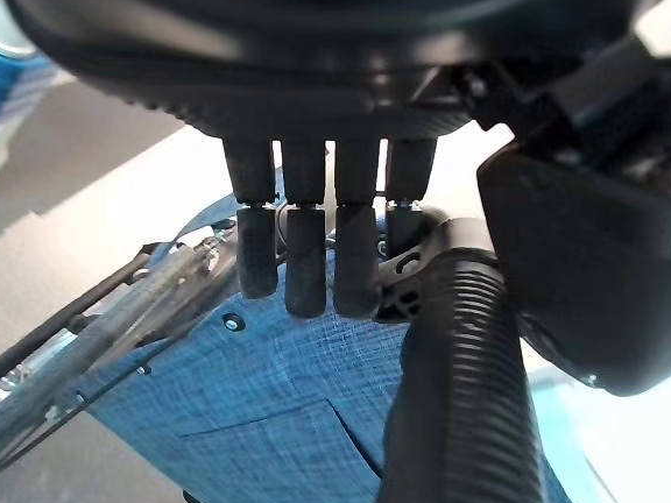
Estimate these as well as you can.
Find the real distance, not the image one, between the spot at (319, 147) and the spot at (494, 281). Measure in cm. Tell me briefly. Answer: Roughly 5.6 cm.
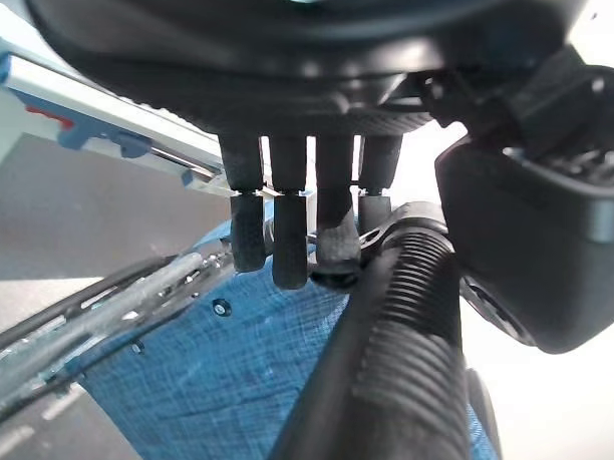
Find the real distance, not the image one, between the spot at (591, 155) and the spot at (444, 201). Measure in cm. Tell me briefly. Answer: Roughly 2.6 cm.
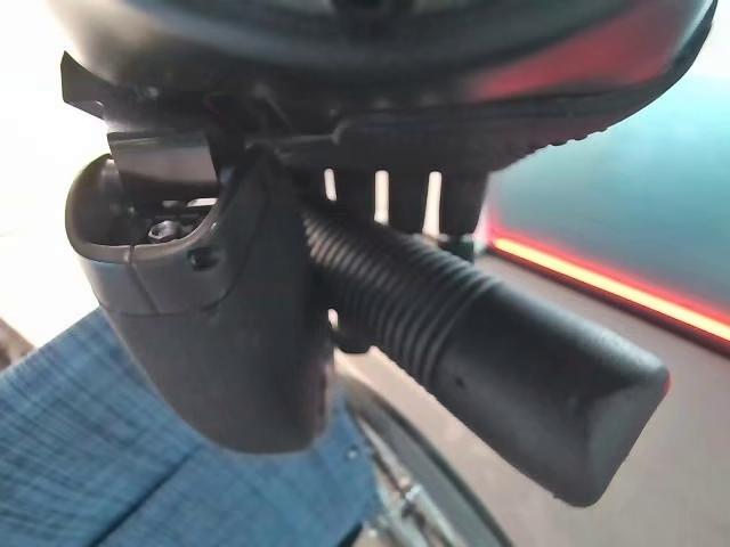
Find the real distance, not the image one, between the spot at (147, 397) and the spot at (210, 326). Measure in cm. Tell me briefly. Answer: Roughly 13.1 cm.
